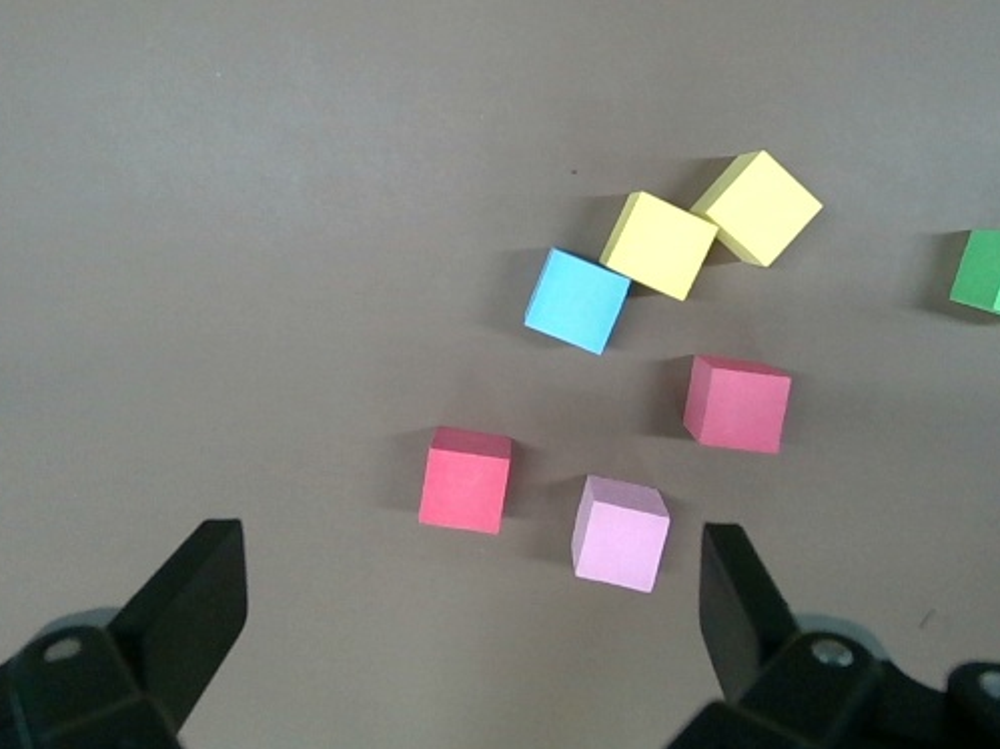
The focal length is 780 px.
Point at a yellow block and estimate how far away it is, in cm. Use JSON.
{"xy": [660, 243], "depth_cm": 56.6}
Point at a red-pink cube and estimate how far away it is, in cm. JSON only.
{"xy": [736, 411], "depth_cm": 57.4}
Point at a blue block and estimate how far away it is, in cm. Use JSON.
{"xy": [576, 307], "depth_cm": 56.8}
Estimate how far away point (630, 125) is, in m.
0.619
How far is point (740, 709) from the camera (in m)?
0.088
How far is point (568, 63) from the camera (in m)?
0.614
